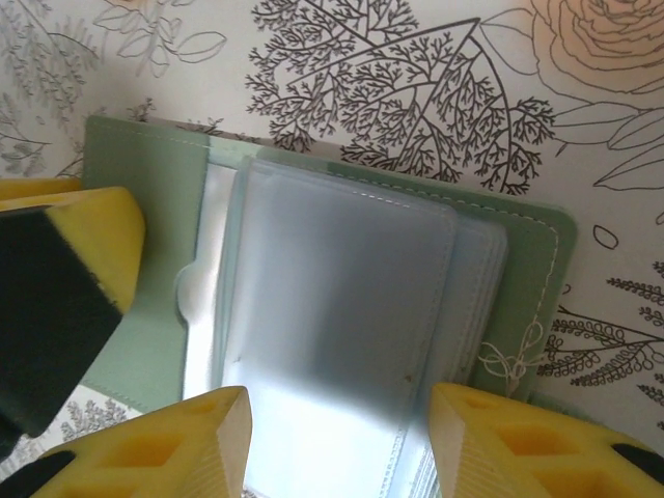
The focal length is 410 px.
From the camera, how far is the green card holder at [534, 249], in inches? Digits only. 3.4
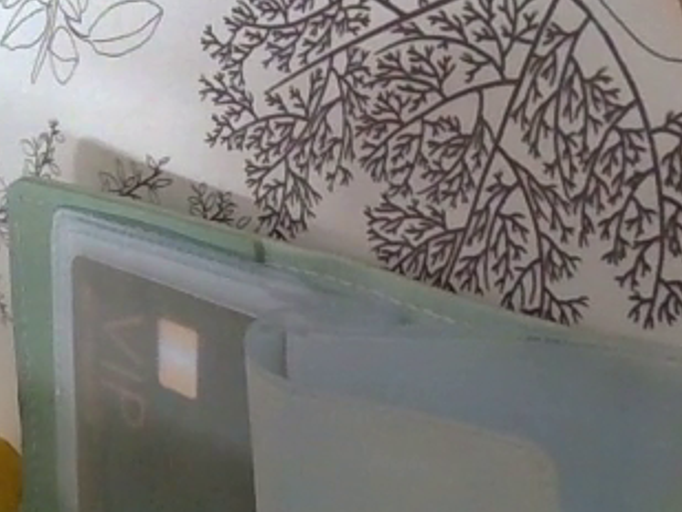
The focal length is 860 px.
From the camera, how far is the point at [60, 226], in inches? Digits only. 5.9
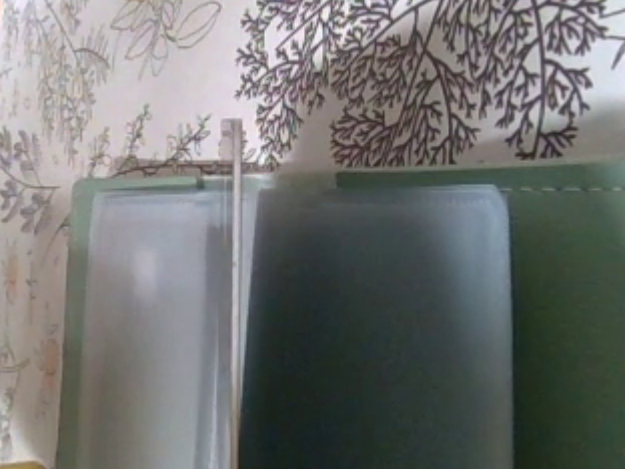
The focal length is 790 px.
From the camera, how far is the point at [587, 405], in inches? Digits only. 3.2
